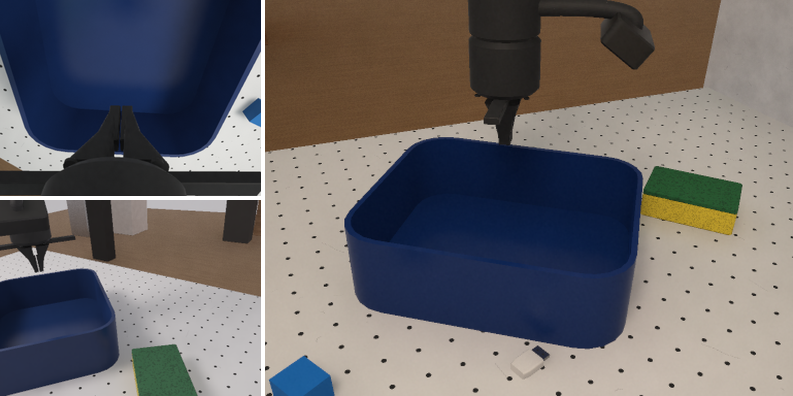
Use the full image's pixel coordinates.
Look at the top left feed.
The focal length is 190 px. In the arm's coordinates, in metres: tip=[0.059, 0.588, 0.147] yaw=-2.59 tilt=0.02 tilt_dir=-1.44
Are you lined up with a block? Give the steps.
Block: pixel (260, 113)
Where the gripper would land: (125, 37)
Offset right in the image ≈ 0.194 m
Offset up in the image ≈ -0.106 m
Image right, in the arm's axes = (cos(yaw), sin(yaw)) = (cos(-2.59), sin(-2.59)) = (-0.852, -0.524)
Image up, in the arm's axes = (-sin(yaw), cos(yaw)) = (0.524, -0.852)
Move = offset right × image right + offset up × image up = 0.194 × (-0.852, -0.524) + (-0.106) × (0.524, -0.852) = (-0.221, -0.011) m
Goal = tip + move = (0.059, 0.588) + (-0.221, -0.011) = (-0.162, 0.577) m
Distance to move = √((-0.221)² + (-0.011)²) = 0.221 m
Lined up (within 0.02 m)? 0.221 ≥ 0.02, so no
